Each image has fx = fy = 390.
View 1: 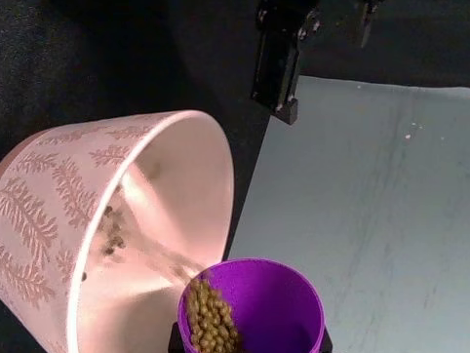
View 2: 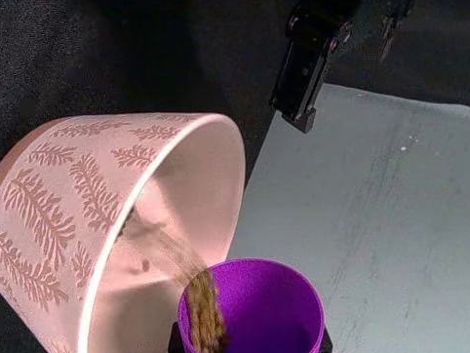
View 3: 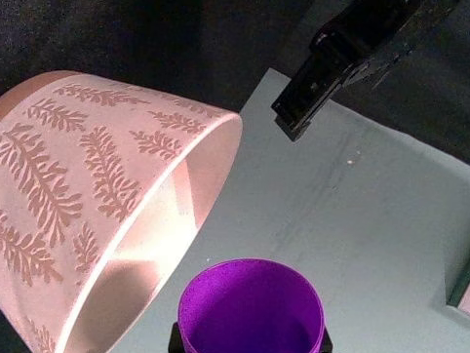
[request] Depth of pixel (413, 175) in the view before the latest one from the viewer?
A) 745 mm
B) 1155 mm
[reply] A)
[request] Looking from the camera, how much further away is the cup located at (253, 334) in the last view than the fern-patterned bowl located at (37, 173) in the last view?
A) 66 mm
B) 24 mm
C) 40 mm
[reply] C)
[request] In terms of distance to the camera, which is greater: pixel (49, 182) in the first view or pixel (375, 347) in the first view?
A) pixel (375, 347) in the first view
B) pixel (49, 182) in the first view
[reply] A)
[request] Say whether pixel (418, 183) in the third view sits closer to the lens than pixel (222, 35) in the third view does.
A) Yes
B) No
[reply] B)
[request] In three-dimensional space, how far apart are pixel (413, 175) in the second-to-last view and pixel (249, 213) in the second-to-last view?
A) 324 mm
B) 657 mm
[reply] A)
